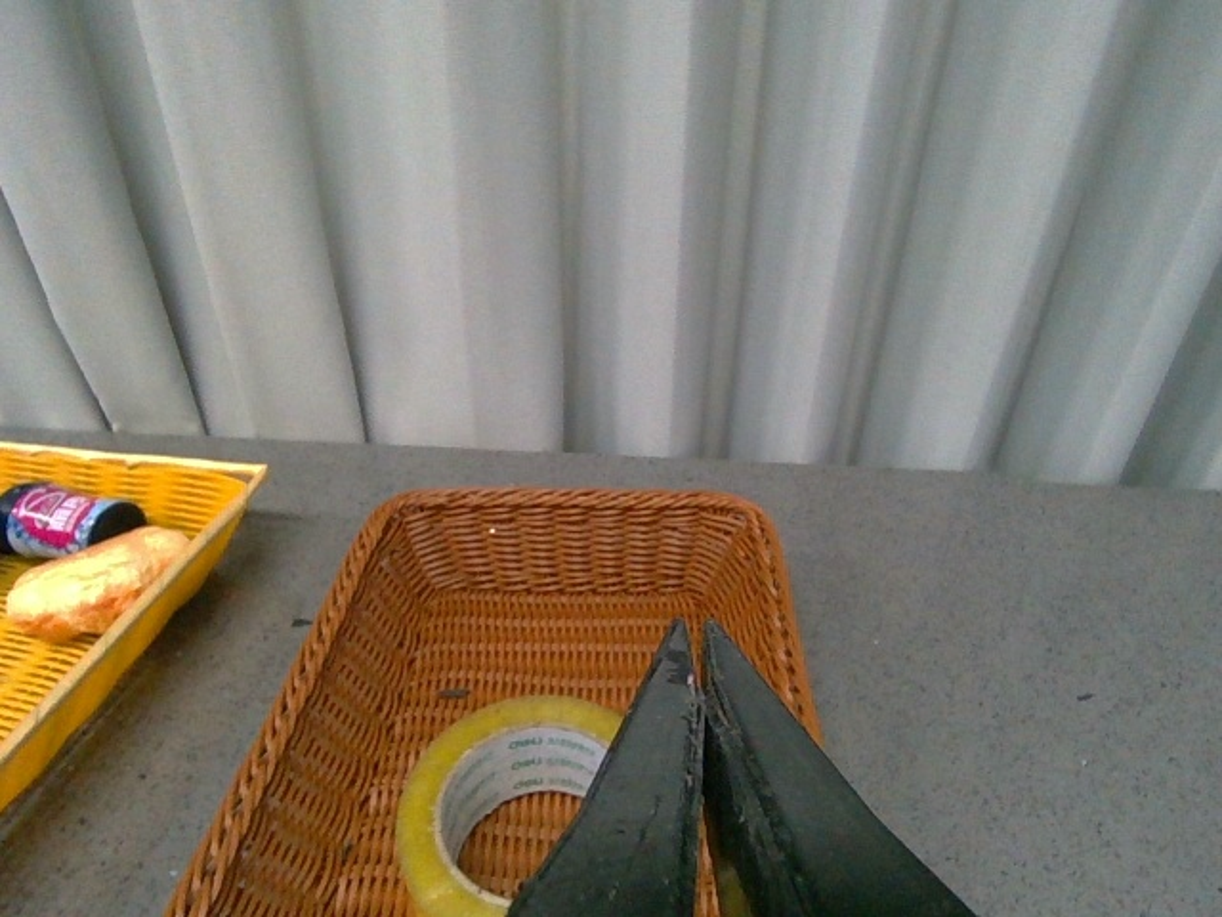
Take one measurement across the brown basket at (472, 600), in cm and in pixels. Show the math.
Actual span: about 29.1 cm
Edges: (236, 780), (778, 542)
Apparent span = sqrt((778 - 236)^2 + (780 - 542)^2) = 592 px
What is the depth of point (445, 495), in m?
0.477
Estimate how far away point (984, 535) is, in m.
0.570
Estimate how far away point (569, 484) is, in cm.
62.7
